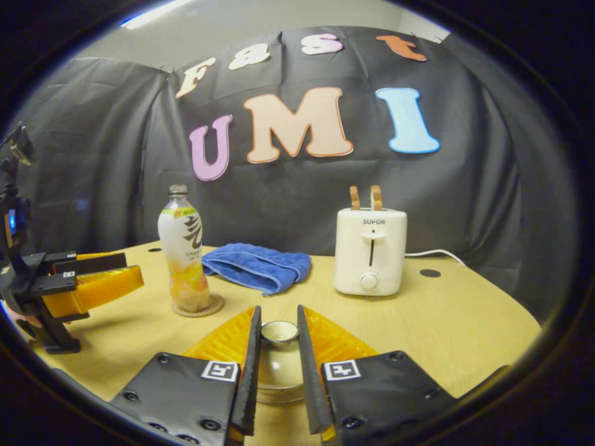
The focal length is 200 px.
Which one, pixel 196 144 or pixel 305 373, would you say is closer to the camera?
pixel 305 373

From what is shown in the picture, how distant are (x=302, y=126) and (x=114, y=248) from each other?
1059 mm

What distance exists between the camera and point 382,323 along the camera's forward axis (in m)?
0.24

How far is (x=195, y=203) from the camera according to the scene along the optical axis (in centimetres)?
78.5

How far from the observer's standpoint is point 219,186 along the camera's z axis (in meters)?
0.74

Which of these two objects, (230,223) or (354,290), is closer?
(354,290)

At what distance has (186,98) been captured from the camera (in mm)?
726

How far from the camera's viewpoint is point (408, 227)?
551 mm

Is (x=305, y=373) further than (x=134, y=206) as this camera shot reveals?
No

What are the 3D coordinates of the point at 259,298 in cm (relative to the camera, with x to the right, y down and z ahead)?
(-6.8, 15.8, 33.6)

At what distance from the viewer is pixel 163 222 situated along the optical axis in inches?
9.26

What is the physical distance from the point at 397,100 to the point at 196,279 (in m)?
0.80

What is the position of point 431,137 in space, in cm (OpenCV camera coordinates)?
(43.4, -30.9, 48.0)

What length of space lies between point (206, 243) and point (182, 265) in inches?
23.53

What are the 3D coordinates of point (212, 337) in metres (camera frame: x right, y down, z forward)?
(-0.047, 0.073, 0.088)

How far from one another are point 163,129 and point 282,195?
72.1cm

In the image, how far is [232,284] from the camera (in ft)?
1.29

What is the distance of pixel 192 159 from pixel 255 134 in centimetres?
32.0

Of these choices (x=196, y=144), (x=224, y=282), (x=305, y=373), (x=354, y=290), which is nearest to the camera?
(x=305, y=373)

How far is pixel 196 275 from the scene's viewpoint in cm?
26.1

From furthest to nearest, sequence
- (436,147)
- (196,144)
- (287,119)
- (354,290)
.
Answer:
1. (196,144)
2. (287,119)
3. (436,147)
4. (354,290)

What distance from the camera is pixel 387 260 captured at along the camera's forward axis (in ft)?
1.04

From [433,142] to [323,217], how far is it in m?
0.48
